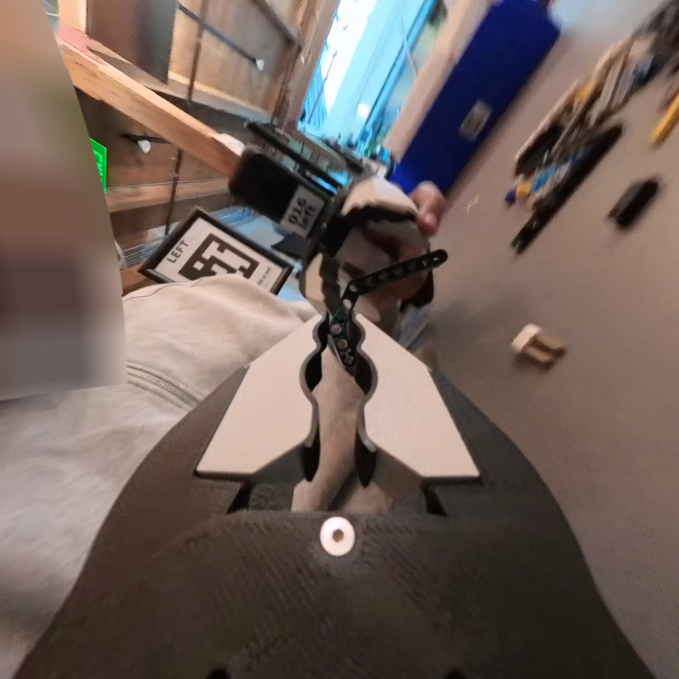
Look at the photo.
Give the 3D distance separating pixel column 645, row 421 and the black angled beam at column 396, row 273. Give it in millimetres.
110 mm.
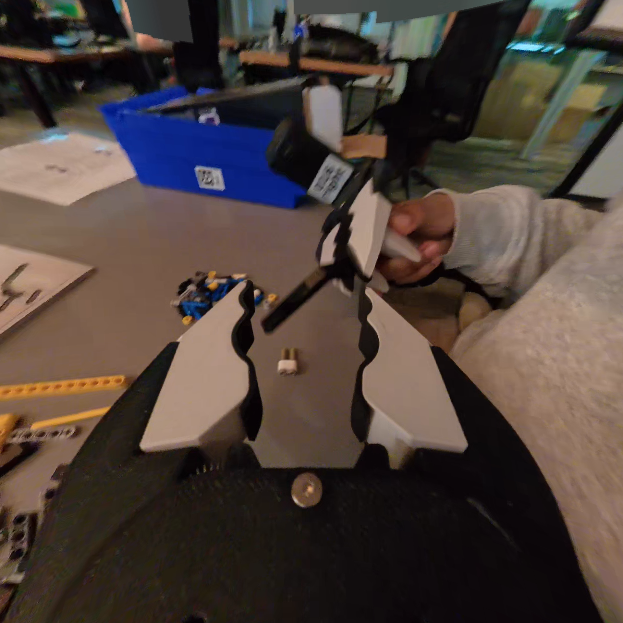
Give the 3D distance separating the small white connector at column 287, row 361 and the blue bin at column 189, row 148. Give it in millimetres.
345 mm.
